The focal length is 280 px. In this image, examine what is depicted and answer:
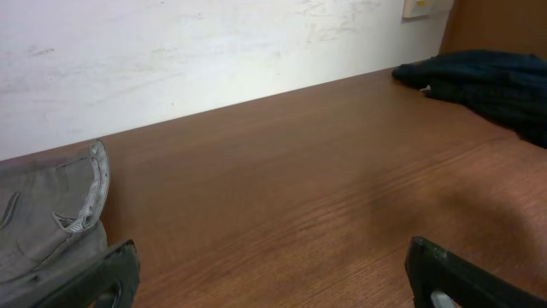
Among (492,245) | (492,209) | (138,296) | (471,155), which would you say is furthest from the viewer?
(471,155)

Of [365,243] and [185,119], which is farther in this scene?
[185,119]

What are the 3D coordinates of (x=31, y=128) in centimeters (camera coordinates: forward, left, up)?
(49.8, 44.2, 4.7)

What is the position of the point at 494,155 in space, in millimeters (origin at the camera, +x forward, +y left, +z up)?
(441, -353, -1)

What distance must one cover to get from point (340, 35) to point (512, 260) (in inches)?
24.29

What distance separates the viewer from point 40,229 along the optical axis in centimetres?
29.1

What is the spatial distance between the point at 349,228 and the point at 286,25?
19.82 inches

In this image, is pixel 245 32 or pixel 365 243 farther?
pixel 245 32

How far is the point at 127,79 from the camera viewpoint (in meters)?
0.537

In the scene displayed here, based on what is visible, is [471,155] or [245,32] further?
[245,32]

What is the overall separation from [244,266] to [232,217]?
7.6 cm

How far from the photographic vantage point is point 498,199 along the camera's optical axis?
355mm

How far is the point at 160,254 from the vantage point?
30.9 cm

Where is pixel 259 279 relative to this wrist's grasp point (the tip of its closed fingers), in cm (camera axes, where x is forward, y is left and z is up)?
(18.2, 1.5, -9.1)

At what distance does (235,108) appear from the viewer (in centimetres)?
64.9

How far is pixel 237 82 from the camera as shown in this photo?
0.648m

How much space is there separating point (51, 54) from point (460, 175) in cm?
68.2

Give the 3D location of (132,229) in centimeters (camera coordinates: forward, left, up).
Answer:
(34.3, 17.7, -9.3)

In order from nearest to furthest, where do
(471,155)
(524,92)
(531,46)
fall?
(471,155)
(524,92)
(531,46)

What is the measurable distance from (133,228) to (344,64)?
664 mm

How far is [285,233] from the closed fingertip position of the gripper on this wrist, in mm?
238

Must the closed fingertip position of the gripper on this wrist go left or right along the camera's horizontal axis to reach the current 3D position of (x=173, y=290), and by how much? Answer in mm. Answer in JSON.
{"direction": "left", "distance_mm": 98}

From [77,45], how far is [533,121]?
0.803 metres

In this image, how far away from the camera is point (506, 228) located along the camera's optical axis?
12.45 inches

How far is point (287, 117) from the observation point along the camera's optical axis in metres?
0.596

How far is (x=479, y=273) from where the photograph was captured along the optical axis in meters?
0.067

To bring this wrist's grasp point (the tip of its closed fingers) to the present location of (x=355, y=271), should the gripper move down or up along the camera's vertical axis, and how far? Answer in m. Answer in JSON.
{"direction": "down", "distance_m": 0.085}
